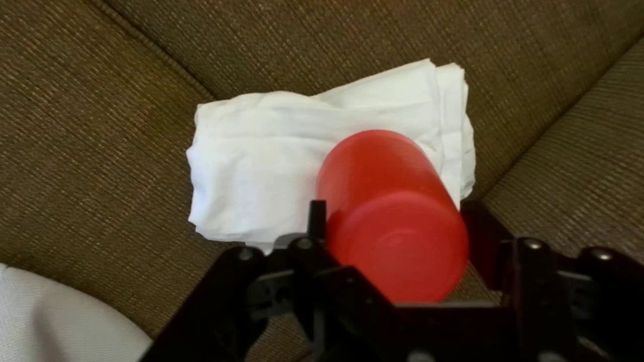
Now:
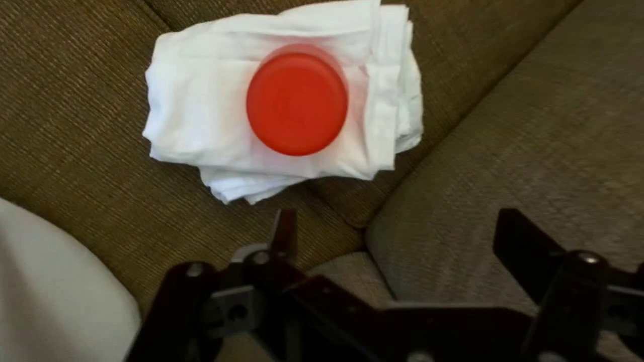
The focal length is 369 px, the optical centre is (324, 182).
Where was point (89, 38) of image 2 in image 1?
[128, 110]
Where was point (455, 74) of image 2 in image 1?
[506, 119]
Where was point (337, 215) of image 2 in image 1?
hidden
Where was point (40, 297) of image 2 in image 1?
out of view
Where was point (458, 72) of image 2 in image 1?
[509, 117]
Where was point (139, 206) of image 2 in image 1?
[180, 272]
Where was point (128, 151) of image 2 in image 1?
[168, 219]
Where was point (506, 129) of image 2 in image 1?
[575, 183]
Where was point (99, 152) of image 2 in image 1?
[139, 222]
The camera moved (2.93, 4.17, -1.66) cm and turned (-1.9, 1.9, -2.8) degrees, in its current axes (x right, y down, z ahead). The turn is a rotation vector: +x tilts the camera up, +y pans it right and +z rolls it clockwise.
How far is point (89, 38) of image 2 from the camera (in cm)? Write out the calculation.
In image 1: (128, 110)
Lens distortion: small
Corrected for the turn = (128, 110) rotated by (1.9, -1.9, 2.8) degrees = (115, 86)
Parallax in y = 86 − 38 = 48 px
Pixels from centre = 86 − 182 = -96 px
Depth = (focal length × move down − pixels from centre × move ahead) / parallax = (369 × 4.17 − (-96) × (-1.66)) / 48 = (1538.73 − 159.36) / 48 = 1379.37 / 48 = 28.7 cm
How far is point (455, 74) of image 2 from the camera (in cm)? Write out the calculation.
In image 1: (506, 119)
Lens distortion: small
Corrected for the turn = (506, 119) rotated by (1.9, -1.9, 2.8) degrees = (495, 116)
Parallax in y = 116 − 74 = 42 px
Pixels from centre = 116 − 182 = -66 px
Depth = (focal length × move down − pixels from centre × move ahead) / parallax = (369 × 4.17 − (-66) × (-1.66)) / 42 = (1538.73 − 109.56) / 42 = 1429.17 / 42 = 34.0 cm
